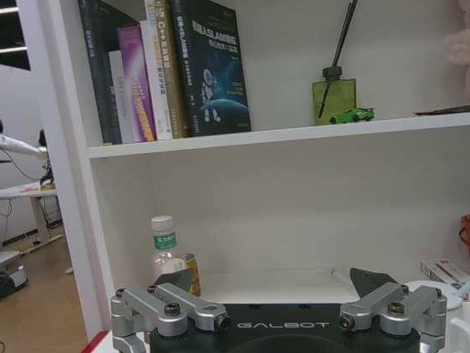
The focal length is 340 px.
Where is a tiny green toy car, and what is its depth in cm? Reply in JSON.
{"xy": [357, 114], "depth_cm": 52.8}
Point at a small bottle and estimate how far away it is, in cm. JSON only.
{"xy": [170, 260], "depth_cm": 62.0}
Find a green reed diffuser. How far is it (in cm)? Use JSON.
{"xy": [334, 94], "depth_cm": 70.3}
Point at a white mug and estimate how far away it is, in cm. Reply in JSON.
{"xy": [462, 342], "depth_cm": 44.0}
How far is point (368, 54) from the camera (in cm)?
71.4
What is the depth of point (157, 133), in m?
0.621
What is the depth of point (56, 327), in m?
2.129
